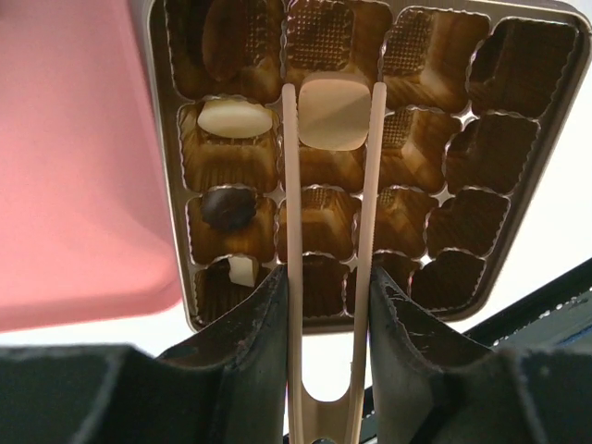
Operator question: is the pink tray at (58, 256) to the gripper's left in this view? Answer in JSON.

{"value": true}

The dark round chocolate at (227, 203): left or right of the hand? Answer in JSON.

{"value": "left"}

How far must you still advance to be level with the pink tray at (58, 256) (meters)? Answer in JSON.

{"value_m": 0.056}

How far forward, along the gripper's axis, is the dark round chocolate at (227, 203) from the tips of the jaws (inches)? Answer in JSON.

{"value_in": 2.4}

